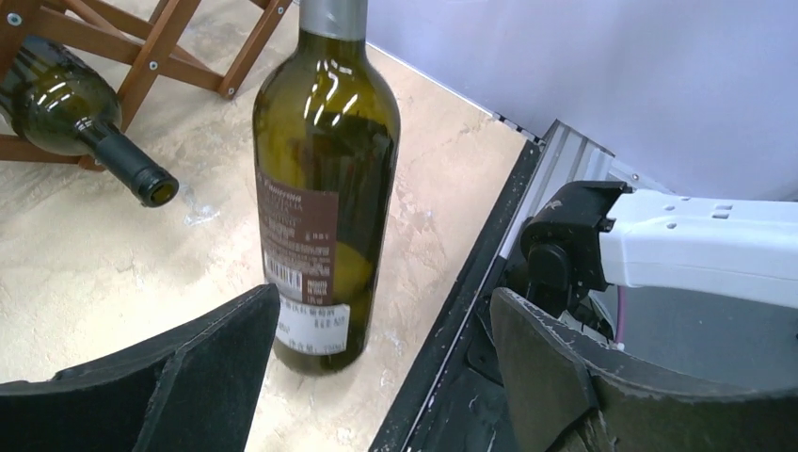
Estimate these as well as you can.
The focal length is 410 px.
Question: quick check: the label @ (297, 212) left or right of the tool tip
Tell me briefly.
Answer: For the label @ (297, 212), it's left.

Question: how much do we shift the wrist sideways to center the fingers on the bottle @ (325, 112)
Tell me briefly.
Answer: Just about 2.7 cm to the left.

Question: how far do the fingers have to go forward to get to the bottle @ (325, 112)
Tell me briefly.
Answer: Roughly 7.5 cm ahead of the tips.

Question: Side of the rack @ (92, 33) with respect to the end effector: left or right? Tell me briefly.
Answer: Confirmed: left.

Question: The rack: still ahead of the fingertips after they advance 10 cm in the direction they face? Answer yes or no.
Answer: yes

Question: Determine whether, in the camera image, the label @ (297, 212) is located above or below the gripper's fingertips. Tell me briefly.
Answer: The label @ (297, 212) appears above the gripper's fingertips in the camera image.

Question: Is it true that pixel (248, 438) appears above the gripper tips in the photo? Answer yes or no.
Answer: No.

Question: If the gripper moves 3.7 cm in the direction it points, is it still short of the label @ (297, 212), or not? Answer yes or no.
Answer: yes

